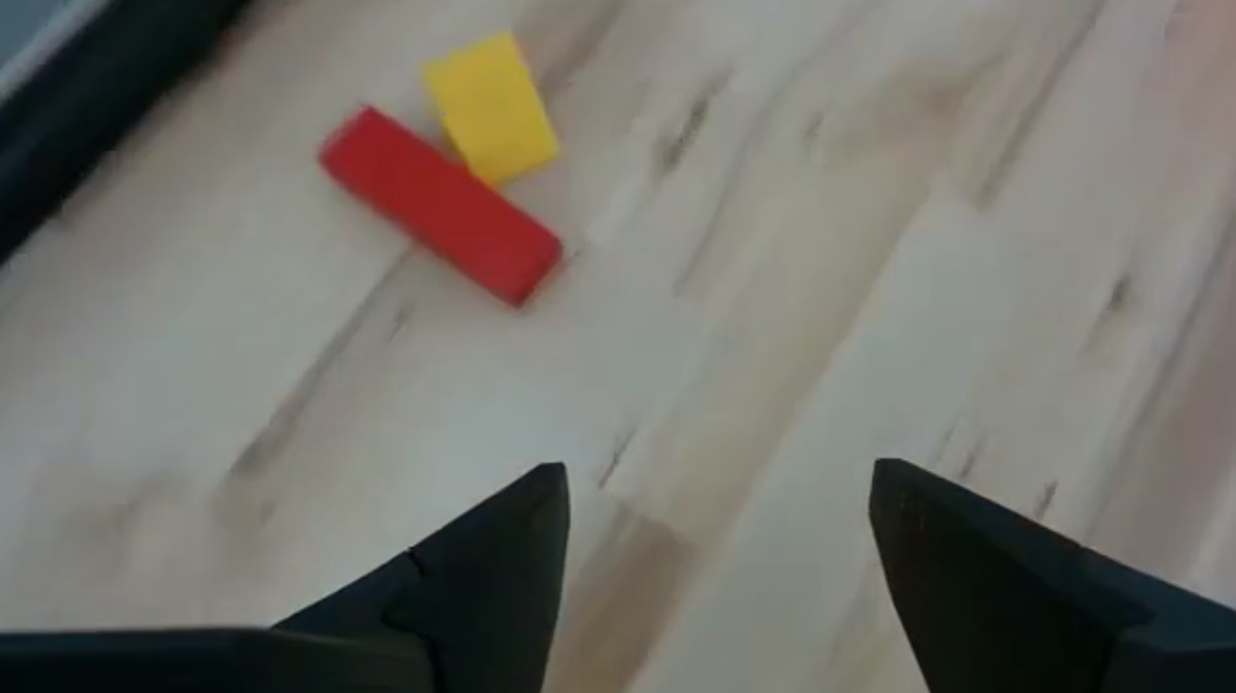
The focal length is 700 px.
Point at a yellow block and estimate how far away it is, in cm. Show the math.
Location: (483, 87)
Endpoints: (448, 130), (535, 92)
Apparent size = sqrt((535 - 448)**2 + (130 - 92)**2) = 95 px
True size ~ 3.0 cm
Distance = focal length * true size / apparent size = 700 * 3.0 / 95 = 22.1 cm
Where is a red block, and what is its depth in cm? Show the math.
Location: (382, 162)
Endpoints: (339, 129), (542, 279)
Apparent size = sqrt((542 - 339)**2 + (279 - 129)**2) = 252 px
True size ~ 7.8 cm
Distance = focal length * true size / apparent size = 700 * 7.8 / 252 = 21.7 cm
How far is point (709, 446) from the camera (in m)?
0.216
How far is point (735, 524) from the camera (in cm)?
21.1
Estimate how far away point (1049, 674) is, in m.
0.065
